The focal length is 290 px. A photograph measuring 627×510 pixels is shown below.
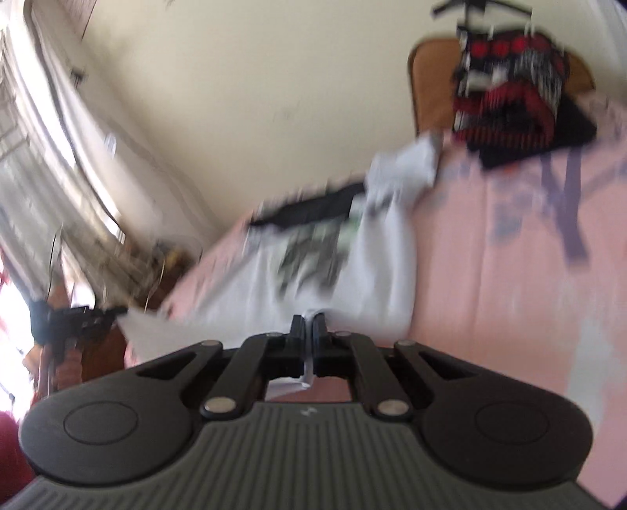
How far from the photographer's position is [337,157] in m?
0.65

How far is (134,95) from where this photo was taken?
78.4 cm

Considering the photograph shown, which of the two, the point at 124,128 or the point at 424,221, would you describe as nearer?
the point at 424,221

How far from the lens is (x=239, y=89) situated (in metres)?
0.63

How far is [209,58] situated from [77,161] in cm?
85.9

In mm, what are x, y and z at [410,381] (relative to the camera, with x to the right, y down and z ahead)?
(28, 35, 69)

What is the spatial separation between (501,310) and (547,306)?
3.9 centimetres

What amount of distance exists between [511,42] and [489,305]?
1.049ft

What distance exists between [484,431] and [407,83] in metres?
0.56

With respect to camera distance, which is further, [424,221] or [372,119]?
[372,119]

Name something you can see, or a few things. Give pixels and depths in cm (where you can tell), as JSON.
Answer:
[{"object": "dark printed design", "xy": [314, 255]}, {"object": "small white garment", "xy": [376, 271]}, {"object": "pink bedsheet", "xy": [510, 294], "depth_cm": 18.5}]

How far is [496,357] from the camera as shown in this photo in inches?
6.22

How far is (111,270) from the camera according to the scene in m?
0.85

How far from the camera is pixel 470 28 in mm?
264

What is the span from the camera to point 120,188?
976mm

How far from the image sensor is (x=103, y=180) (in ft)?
3.33

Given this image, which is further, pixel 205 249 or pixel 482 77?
pixel 205 249

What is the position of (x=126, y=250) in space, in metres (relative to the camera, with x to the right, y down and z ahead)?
(-0.747, -0.005, 1.050)
